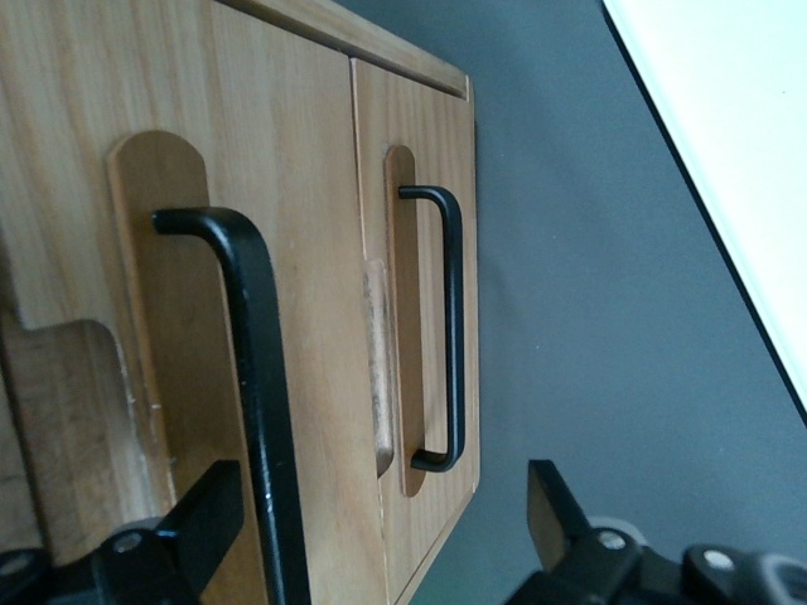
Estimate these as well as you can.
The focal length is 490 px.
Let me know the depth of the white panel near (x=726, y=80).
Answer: 29.1 centimetres
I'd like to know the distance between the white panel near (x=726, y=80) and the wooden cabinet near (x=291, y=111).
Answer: 26.7 centimetres
